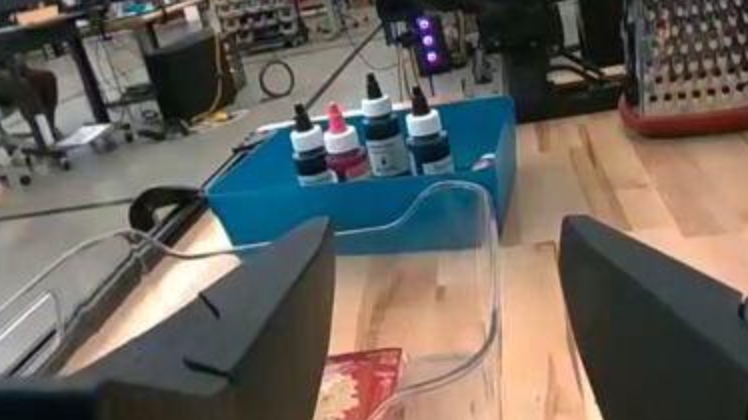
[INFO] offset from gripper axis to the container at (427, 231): right: 1in, down: 8in
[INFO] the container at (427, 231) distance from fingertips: 16in
